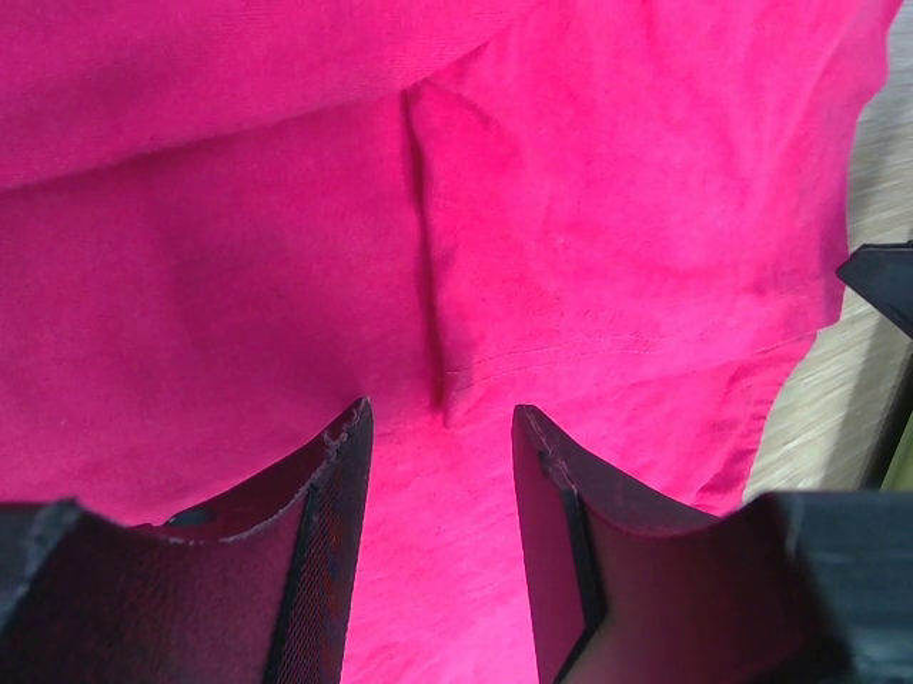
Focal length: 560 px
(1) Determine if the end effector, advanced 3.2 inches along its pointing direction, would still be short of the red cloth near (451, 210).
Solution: No
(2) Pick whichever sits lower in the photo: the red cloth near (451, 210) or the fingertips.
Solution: The fingertips
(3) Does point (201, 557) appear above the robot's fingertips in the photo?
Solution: No
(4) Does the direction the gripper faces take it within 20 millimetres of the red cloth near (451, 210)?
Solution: No
